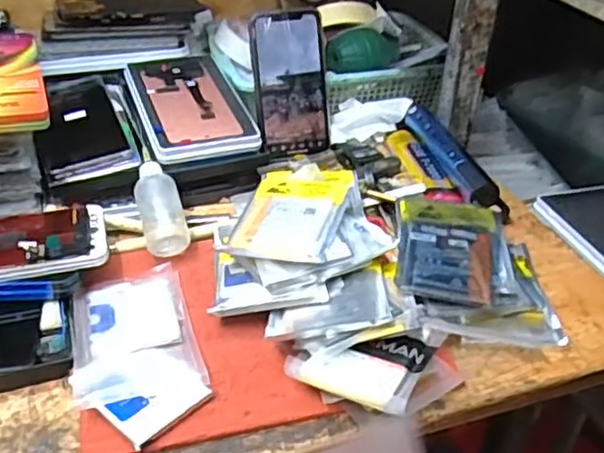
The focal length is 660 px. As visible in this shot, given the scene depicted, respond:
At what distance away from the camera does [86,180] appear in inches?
22.76

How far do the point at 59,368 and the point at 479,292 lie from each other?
0.302m

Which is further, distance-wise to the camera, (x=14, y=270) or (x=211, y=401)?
(x=14, y=270)

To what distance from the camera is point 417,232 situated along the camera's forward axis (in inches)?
20.93

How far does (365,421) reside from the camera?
0.416 m

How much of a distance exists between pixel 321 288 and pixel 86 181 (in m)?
0.245

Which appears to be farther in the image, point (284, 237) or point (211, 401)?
point (284, 237)

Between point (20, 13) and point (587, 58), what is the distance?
80.5cm

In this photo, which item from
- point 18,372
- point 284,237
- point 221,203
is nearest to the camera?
point 18,372

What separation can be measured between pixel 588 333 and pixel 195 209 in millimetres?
349

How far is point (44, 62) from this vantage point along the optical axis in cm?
66.8

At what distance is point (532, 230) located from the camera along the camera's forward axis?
23.83 inches

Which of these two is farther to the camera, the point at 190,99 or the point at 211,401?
the point at 190,99

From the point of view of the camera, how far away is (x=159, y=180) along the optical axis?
0.566 metres

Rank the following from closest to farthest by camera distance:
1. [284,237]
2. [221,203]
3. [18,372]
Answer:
[18,372]
[284,237]
[221,203]

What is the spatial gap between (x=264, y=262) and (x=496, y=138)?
0.532 m

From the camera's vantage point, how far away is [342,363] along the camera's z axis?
436mm

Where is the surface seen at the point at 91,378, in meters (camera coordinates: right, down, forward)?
(-0.137, 0.099, 0.428)

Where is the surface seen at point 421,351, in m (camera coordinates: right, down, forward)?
(0.080, 0.084, 0.447)

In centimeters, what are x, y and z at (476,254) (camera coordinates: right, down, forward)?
(13.5, 2.1, 51.4)

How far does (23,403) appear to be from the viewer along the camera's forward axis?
43.4cm

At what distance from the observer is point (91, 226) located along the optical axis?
1.732 feet

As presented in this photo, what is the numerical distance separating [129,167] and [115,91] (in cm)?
13.2
